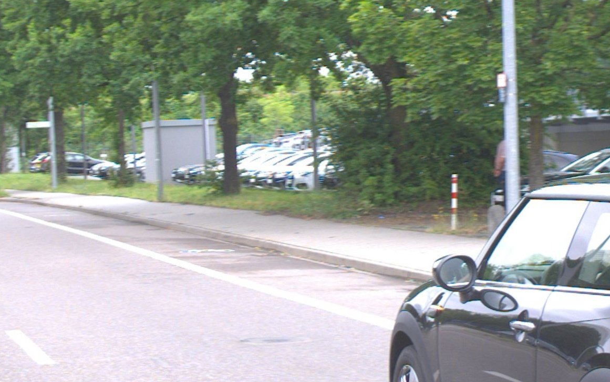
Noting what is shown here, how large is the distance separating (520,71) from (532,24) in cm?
76

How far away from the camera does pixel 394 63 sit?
107ft

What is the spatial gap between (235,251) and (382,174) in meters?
7.63

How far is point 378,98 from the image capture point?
37473 millimetres

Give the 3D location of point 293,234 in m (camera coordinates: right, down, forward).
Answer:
(-0.21, 0.78, 32.49)

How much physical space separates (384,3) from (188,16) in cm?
993

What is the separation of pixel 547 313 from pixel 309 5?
28721 millimetres

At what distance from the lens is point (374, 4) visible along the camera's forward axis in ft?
98.7

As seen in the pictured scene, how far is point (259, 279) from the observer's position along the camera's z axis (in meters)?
23.7

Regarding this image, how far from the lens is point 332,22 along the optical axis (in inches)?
1316

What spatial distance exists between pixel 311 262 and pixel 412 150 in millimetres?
11301

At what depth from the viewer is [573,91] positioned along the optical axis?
27149mm

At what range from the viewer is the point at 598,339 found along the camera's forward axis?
21.6ft

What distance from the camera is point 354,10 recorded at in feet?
111

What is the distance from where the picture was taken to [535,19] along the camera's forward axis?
27.0 m

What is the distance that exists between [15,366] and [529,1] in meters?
12.9

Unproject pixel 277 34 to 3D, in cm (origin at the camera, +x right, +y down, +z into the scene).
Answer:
(-59, -337, 3910)

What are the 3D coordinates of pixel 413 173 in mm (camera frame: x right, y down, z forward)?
(2270, -368, 37853)
